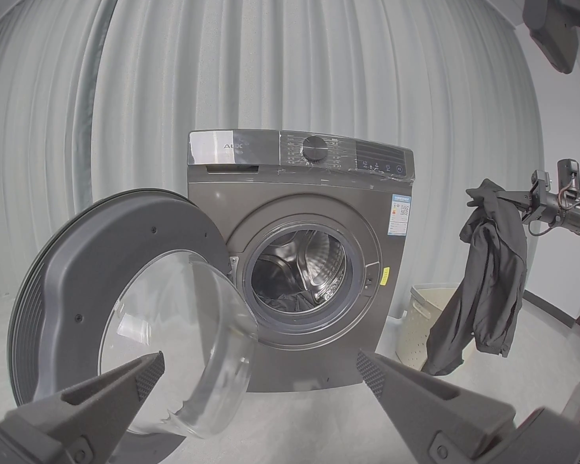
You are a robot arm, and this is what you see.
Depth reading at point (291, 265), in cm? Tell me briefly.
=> 83.7 cm.
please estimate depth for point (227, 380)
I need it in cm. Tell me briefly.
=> Its depth is about 32.9 cm.
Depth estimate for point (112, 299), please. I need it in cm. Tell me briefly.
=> About 15.1 cm from the camera.
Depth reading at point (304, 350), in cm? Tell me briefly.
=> I'd say 58.6 cm.
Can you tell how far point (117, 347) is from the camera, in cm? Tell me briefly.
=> It's about 14.4 cm away.
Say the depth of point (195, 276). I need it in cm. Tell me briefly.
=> That's 29.9 cm.
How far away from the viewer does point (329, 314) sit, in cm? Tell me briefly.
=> 58.7 cm, roughly.
